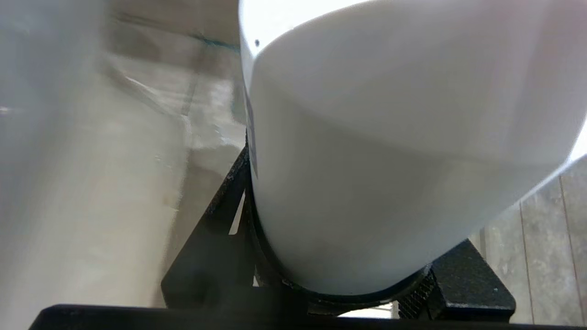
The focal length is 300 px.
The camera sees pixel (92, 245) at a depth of three hundred fifty-nine millimetres.
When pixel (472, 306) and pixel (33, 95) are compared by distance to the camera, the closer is pixel (472, 306).
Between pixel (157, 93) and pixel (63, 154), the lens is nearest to pixel (63, 154).
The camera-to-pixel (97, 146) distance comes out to four hundred six millimetres.
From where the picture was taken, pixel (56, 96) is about four hundred fifteen millimetres away.
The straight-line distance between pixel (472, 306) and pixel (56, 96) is five hundred thirty-one millimetres.
